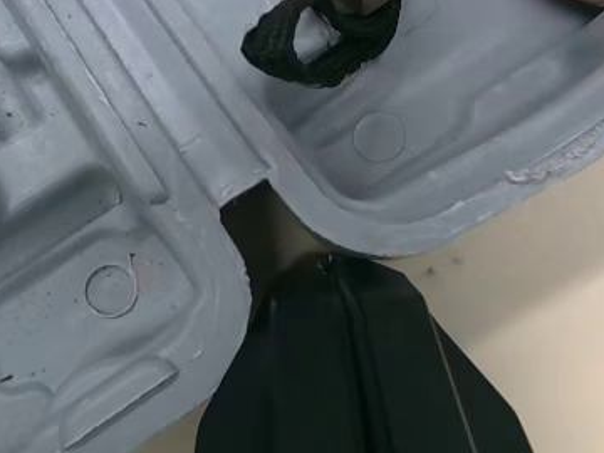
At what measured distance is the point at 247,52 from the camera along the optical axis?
0.088 metres

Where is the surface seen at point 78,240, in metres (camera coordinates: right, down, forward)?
(-0.032, 0.002, 0.095)

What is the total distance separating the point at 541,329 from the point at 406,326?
4.2 centimetres

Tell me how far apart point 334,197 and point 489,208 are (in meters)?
0.020

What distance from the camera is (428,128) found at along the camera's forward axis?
105 millimetres

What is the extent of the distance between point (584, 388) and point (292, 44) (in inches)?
2.70

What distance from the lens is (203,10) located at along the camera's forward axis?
0.098 metres

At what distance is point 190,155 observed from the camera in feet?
0.286

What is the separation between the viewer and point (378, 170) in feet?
0.341

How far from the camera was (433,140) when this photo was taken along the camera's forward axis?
0.345 feet

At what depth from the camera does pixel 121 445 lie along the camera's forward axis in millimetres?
80

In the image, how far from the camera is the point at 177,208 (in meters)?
0.086

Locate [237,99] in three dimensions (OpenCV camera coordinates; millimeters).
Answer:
(-9, -18, 91)

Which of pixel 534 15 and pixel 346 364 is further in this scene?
pixel 534 15

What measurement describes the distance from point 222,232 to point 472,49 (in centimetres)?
5.2

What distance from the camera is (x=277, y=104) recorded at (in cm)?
10.0

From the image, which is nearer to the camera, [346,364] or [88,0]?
[346,364]

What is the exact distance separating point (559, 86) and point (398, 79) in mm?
24

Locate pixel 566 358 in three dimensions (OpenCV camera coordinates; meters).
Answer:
(0.041, 0.020, 0.105)

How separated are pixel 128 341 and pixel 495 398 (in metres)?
0.048
